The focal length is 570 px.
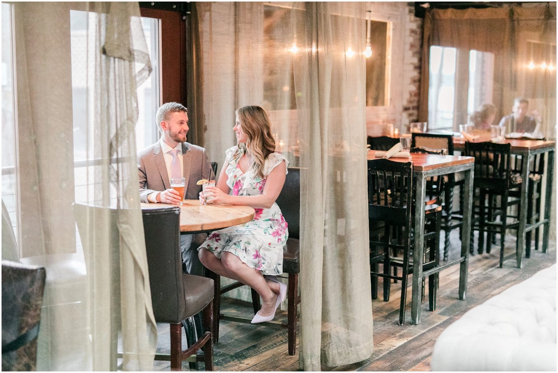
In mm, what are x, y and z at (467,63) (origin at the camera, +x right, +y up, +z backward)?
(2380, 1548, -7121)

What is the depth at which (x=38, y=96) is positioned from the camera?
196cm

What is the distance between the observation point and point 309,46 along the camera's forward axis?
2803 millimetres

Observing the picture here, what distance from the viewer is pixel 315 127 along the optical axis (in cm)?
283

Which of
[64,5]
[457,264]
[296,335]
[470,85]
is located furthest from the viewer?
[470,85]

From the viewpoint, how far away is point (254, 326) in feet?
12.1

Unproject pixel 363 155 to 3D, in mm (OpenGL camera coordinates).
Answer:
(453, 166, -3041)

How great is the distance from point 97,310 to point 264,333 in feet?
5.49

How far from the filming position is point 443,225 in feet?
15.7

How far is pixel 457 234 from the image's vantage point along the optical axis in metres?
6.43

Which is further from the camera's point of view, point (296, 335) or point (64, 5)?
point (296, 335)

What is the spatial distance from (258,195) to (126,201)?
1.30 meters

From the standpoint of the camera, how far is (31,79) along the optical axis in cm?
195

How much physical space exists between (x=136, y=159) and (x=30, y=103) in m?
0.40

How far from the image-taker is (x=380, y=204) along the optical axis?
394 cm

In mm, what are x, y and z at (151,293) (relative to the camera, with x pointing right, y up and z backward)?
(-552, -462, -2441)

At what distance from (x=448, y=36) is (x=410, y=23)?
511 millimetres

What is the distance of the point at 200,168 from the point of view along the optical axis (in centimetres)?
375

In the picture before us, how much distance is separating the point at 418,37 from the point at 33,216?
20.6ft

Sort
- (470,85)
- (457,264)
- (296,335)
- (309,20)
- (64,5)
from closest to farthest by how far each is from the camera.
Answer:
(64,5) → (309,20) → (296,335) → (457,264) → (470,85)

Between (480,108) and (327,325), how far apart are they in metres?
4.87

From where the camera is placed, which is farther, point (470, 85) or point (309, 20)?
point (470, 85)

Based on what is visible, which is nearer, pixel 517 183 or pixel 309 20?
pixel 309 20
